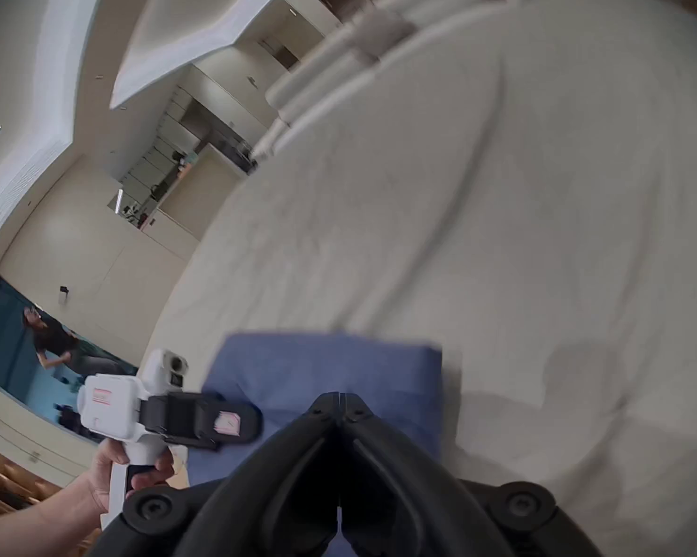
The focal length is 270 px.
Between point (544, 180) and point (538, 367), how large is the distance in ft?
0.438

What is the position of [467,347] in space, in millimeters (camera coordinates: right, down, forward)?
(71, 41, 146)

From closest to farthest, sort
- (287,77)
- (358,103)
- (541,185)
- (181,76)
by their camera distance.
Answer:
(541,185), (358,103), (287,77), (181,76)

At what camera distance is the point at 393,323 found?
0.192 m

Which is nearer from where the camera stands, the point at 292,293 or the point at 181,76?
the point at 292,293

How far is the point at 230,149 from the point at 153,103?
1946 millimetres

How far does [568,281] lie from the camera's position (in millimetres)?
121

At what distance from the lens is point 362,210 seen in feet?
0.968

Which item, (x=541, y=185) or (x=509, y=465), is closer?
(x=509, y=465)

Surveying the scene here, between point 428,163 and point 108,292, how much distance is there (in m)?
3.471

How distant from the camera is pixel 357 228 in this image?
283 millimetres

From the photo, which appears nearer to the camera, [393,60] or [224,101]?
[393,60]

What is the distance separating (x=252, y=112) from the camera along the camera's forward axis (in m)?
4.214

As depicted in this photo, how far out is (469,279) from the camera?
0.168 metres

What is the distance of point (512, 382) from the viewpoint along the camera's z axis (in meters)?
0.119

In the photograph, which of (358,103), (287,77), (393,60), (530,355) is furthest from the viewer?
(287,77)

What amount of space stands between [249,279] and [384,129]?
32.6 centimetres

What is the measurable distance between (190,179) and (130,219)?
1221 millimetres

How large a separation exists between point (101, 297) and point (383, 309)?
3437 millimetres

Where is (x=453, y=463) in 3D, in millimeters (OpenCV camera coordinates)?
(58, 99, 114)

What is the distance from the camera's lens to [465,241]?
183 mm

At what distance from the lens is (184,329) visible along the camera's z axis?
560 millimetres

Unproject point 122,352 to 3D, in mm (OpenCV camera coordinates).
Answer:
(-2579, 842, 2246)
